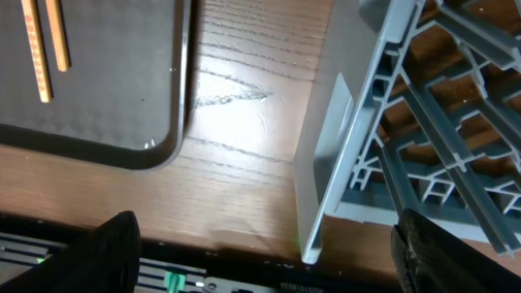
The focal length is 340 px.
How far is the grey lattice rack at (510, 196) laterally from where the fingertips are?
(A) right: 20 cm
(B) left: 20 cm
A
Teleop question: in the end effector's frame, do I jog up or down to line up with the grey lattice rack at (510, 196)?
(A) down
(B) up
A
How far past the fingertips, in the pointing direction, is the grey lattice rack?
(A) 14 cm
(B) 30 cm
A
